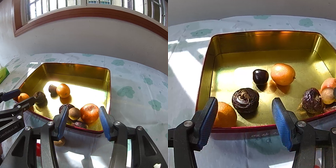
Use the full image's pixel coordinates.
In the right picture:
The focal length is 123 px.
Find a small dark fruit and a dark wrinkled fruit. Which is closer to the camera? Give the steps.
Small dark fruit: at (260, 76), depth ≈ 19.1 cm
Dark wrinkled fruit: at (245, 100), depth ≈ 15.6 cm
Depths: 15.6 < 19.1
Answer: dark wrinkled fruit
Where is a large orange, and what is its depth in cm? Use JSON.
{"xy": [224, 116], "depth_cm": 12.9}
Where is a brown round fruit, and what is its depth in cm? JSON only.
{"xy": [328, 95], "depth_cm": 13.4}
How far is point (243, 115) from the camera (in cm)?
16.6
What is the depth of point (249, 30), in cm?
33.5
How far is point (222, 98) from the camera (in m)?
0.186
